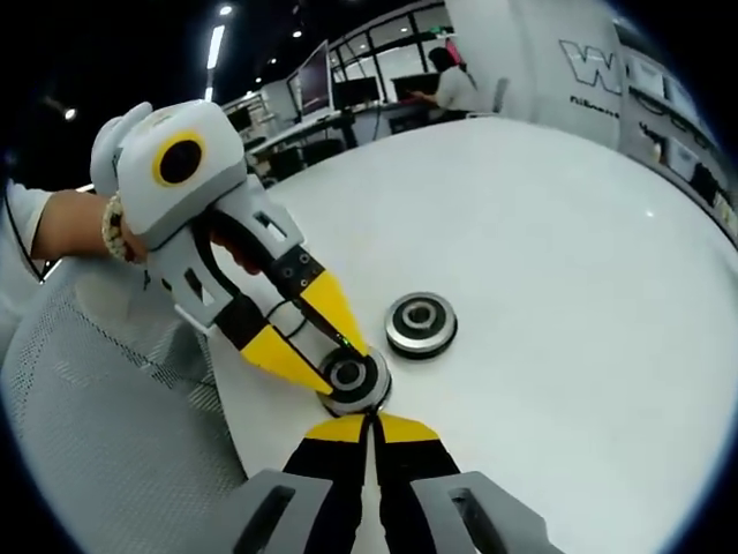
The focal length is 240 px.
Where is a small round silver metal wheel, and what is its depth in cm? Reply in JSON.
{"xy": [421, 326], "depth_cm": 13.2}
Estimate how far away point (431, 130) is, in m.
0.603
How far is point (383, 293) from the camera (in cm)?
18.6
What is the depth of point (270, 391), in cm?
14.6
